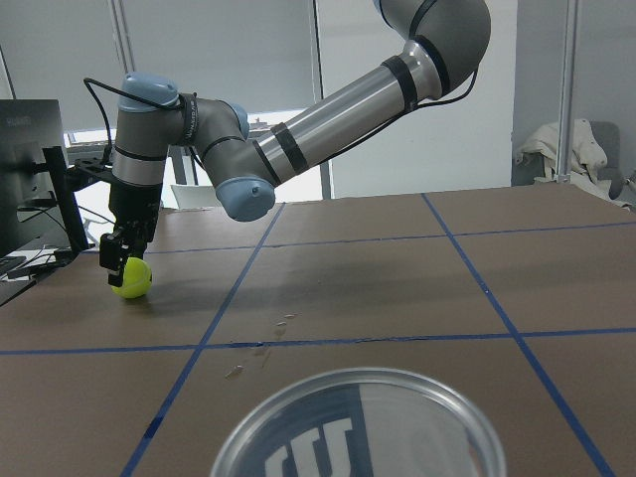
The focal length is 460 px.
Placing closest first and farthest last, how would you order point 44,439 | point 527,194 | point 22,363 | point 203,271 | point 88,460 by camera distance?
point 88,460 < point 44,439 < point 22,363 < point 203,271 < point 527,194

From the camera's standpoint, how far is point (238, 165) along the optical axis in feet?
2.025

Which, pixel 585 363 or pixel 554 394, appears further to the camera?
pixel 585 363

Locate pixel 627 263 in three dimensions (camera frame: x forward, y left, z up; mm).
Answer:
(743, -500, -38)

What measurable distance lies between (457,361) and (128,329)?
0.454 meters

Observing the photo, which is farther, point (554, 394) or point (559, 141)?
point (559, 141)

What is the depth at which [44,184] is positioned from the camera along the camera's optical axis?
44.80 inches

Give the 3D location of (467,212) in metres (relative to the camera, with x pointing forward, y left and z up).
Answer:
(1.095, -0.355, 0.067)

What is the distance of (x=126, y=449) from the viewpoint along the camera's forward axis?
1.422 ft

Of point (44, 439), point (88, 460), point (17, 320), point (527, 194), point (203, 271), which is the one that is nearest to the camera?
point (88, 460)

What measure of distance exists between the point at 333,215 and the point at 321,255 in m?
0.296

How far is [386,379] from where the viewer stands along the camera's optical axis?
502mm

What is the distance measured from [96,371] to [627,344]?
63.1 centimetres

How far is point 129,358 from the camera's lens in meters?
0.590

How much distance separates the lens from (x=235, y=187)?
615 millimetres

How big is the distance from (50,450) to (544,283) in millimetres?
665

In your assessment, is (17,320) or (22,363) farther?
(17,320)

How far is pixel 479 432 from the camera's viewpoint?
41.5cm

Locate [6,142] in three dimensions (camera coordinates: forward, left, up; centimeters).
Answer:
(99.3, 67.4, 21.1)

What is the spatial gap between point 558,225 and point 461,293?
1.320ft

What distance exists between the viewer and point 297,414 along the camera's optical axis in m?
0.460

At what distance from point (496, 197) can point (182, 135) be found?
0.861m

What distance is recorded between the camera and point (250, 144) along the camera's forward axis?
2.056ft
